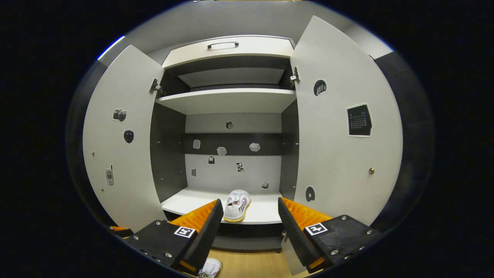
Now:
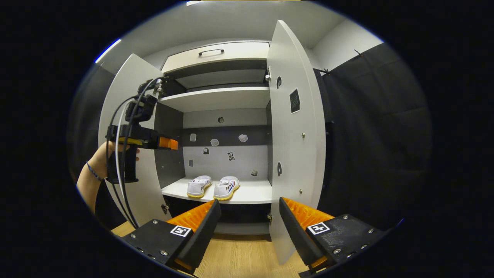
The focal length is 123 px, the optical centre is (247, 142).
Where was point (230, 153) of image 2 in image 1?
[239, 163]
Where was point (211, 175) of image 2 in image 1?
[217, 187]
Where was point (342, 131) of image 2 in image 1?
hidden
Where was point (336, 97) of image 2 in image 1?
hidden
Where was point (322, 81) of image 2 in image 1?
hidden
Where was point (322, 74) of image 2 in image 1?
hidden
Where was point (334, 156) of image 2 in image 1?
hidden
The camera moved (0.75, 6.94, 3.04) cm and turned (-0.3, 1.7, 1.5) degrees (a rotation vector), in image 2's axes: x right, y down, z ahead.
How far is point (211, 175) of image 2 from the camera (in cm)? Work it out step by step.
In image 1: (217, 187)
Lens distortion: too large to triangulate
Depth by eye ~ 62.1 cm
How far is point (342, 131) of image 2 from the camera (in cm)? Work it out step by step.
In image 1: hidden, so can't triangulate
Depth by eye ~ 73.2 cm
